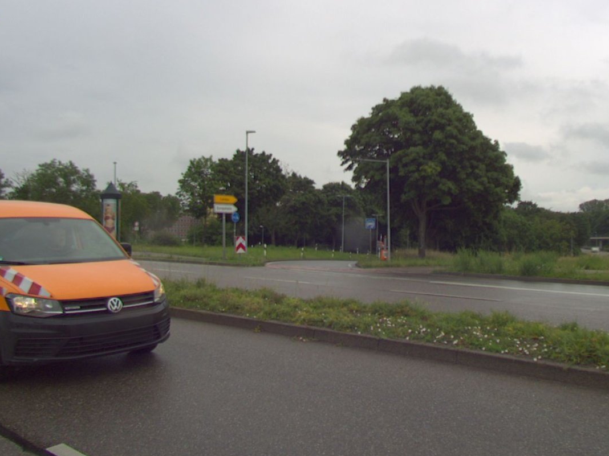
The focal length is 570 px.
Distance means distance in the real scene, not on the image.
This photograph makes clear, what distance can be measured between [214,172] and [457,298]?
64.2 metres

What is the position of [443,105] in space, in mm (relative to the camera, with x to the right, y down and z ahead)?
(9971, -8554, 39916)

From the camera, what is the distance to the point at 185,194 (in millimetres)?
72245

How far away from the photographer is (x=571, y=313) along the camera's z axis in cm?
963

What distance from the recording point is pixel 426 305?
35.5 ft

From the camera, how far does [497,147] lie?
38876 millimetres

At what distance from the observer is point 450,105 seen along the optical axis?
40726 millimetres

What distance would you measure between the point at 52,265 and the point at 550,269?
16.8 meters

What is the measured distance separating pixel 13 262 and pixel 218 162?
70250mm

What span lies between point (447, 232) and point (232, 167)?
2985 cm

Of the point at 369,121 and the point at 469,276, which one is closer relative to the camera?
the point at 469,276

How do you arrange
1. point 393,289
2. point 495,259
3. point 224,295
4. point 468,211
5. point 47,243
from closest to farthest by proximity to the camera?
point 47,243
point 224,295
point 393,289
point 495,259
point 468,211

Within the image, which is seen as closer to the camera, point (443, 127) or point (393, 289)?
point (393, 289)

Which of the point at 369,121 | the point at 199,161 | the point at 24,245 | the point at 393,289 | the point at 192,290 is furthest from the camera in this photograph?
the point at 199,161

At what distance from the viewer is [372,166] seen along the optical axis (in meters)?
38.8

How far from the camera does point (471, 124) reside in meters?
38.9

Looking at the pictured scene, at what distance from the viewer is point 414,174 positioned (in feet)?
129

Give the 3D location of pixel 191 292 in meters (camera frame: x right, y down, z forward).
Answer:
(-1.85, 1.03, 9.64)

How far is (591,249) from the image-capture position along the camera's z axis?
28.3m

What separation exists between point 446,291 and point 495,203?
94.3 ft

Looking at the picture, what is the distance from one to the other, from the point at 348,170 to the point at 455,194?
34.9 ft

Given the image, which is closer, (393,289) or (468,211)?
(393,289)

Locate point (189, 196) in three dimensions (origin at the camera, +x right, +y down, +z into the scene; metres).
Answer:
(-14.39, -3.93, 72.76)
